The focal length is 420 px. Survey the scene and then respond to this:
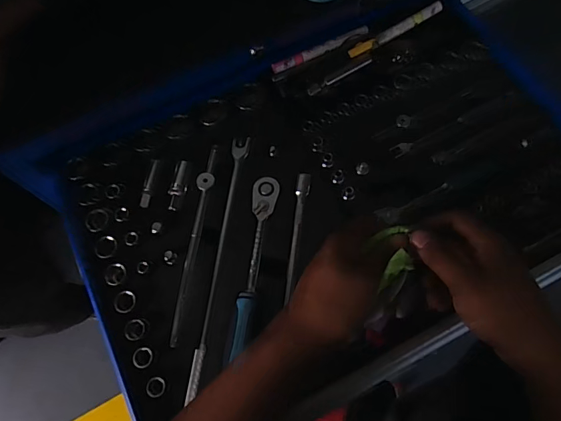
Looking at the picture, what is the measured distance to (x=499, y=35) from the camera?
0.54 meters

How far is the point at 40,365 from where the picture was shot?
1324 mm

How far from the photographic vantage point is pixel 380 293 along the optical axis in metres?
0.35

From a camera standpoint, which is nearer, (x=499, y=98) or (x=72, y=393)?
(x=499, y=98)

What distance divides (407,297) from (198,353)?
225 mm

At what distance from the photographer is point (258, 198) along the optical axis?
1.648 ft

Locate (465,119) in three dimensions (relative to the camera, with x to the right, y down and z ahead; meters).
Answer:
(0.234, -0.115, 0.530)

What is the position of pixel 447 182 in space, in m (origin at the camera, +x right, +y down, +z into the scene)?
(0.200, -0.034, 0.504)

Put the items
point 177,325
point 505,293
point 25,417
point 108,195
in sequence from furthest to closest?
point 25,417 > point 108,195 > point 177,325 > point 505,293

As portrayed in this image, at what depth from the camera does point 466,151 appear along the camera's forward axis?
1.693ft

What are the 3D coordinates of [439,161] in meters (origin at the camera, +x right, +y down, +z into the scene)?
(0.194, -0.060, 0.512)

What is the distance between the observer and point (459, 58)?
21.92 inches

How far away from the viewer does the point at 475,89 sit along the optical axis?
54.4cm

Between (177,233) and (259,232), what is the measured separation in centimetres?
9.6

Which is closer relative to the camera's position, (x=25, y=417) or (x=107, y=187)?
(x=107, y=187)

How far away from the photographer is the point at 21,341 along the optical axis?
1312 mm

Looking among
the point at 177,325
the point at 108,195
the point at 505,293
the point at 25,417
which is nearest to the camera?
the point at 505,293

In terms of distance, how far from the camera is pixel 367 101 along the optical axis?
0.54 m

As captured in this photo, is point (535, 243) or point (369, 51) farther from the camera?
point (369, 51)

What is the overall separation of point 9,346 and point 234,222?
3.930 ft

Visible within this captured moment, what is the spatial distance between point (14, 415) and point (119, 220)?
1199mm

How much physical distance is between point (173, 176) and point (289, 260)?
179 millimetres

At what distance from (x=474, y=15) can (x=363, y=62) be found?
16.1cm
